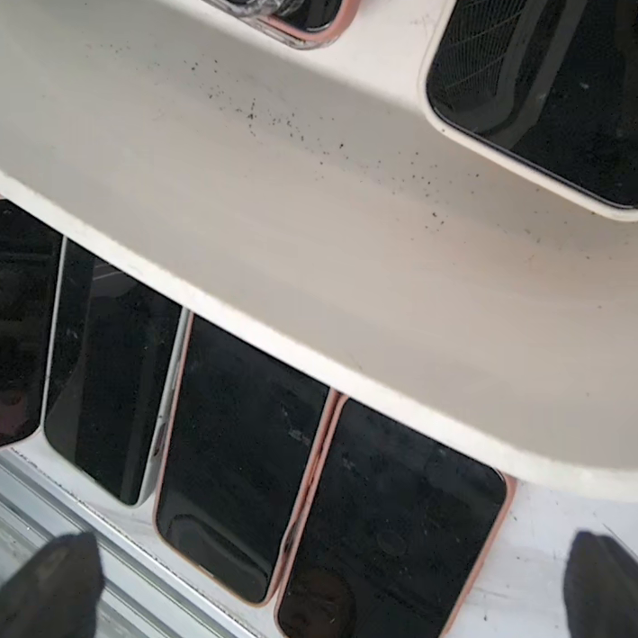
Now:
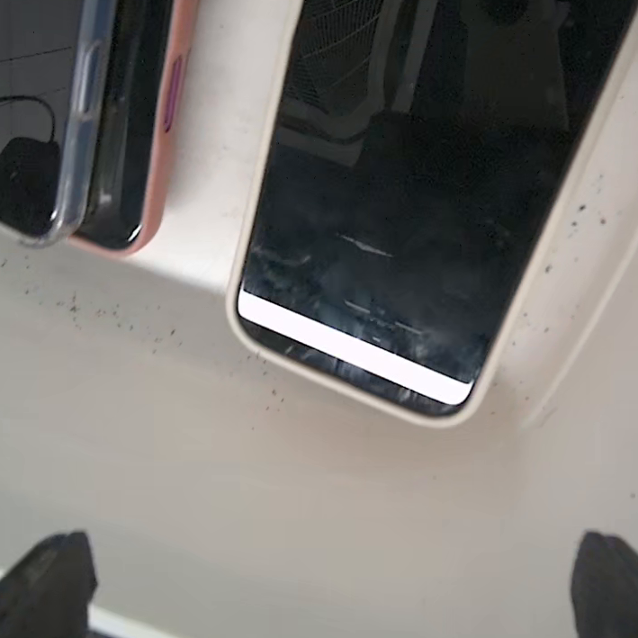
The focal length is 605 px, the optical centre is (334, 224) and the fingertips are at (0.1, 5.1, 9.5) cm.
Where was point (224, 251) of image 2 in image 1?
[407, 61]
